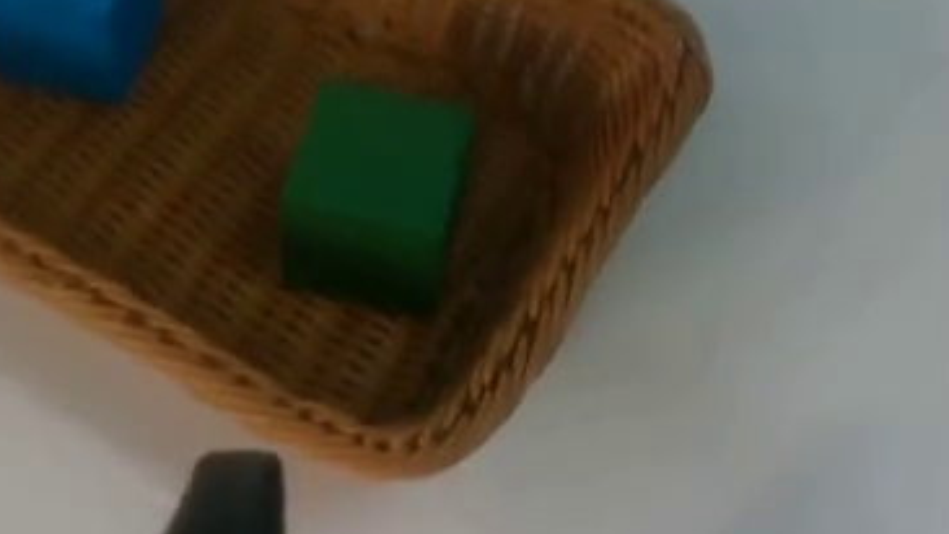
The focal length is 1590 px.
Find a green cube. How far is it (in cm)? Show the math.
Pixel: (372, 190)
Edges: (351, 300), (393, 89)
Size in pixels = sqrt((393 - 351)^2 + (300 - 89)^2) = 215 px
Actual size: about 6.9 cm
Depth = focal length * actual size / size in pixels = 1590 * 6.9 / 215 = 51.0 cm
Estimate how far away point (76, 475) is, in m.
0.491
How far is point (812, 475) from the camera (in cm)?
49.0
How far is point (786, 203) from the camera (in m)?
0.548
